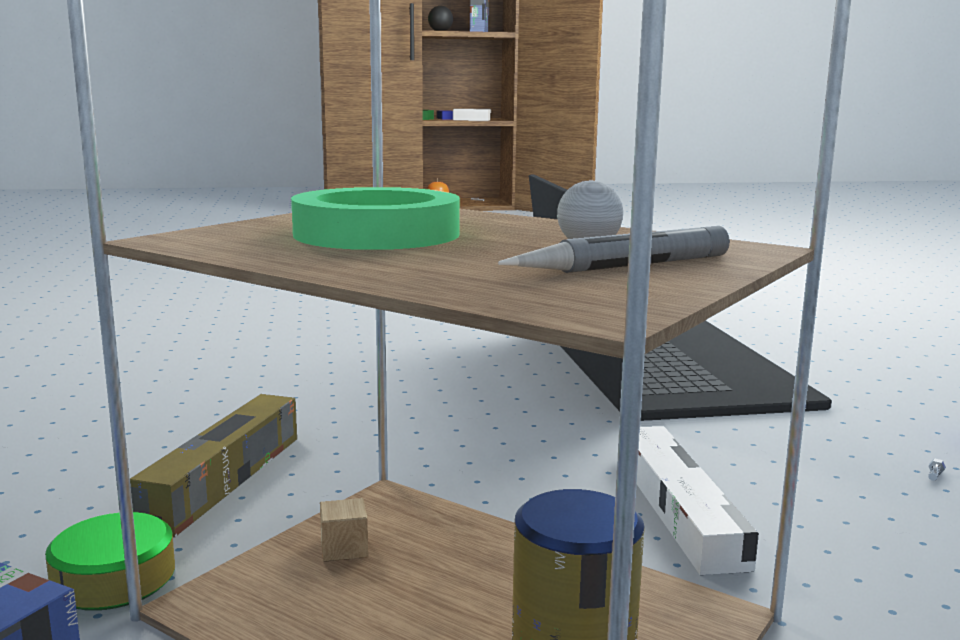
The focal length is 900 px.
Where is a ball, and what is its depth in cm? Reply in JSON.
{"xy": [590, 211], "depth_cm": 52.5}
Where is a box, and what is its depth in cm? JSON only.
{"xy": [694, 507], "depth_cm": 70.6}
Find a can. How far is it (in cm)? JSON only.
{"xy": [103, 562], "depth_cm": 61.4}
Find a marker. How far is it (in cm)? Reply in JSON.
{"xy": [617, 250], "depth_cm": 47.8}
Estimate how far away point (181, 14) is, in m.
2.76
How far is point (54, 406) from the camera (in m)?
1.00
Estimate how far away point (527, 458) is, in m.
0.88
